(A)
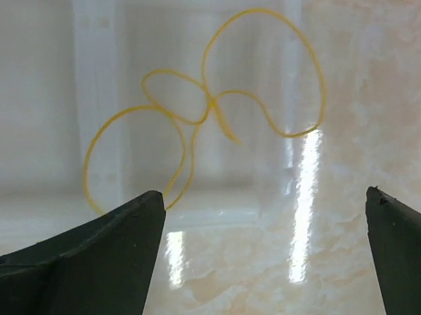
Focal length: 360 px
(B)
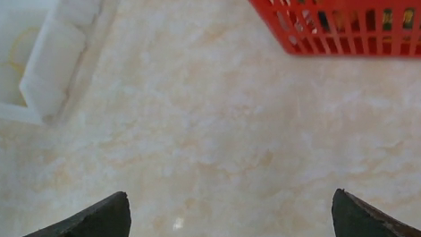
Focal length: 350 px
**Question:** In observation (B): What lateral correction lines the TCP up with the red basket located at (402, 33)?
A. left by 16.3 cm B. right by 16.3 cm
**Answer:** B. right by 16.3 cm

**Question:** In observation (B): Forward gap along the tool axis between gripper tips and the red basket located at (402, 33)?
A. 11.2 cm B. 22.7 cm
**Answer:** B. 22.7 cm

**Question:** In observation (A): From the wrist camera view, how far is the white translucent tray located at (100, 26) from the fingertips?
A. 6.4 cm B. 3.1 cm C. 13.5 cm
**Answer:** C. 13.5 cm

